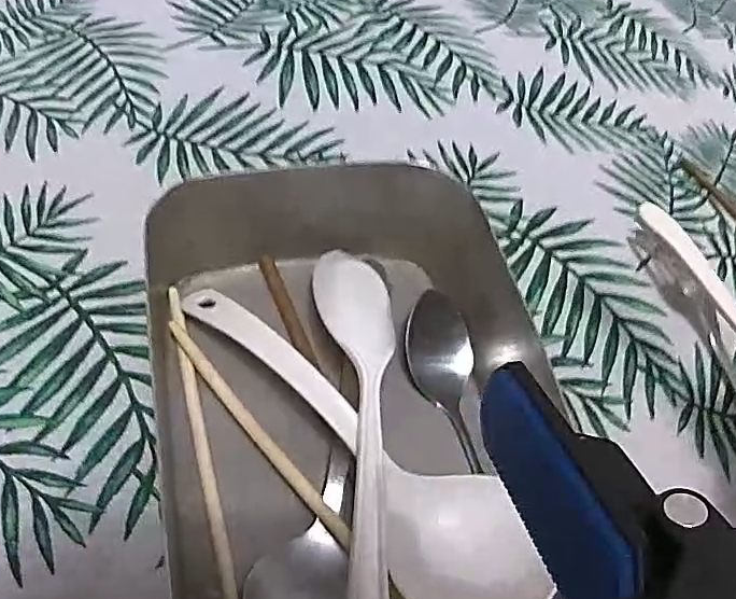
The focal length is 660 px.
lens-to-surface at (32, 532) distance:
19.4 centimeters
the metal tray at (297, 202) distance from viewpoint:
25.0 centimeters
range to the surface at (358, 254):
28.2 centimeters
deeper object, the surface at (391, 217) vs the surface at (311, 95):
the surface at (311, 95)
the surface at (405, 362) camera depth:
26.0 centimeters
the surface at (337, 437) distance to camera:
23.5 centimeters
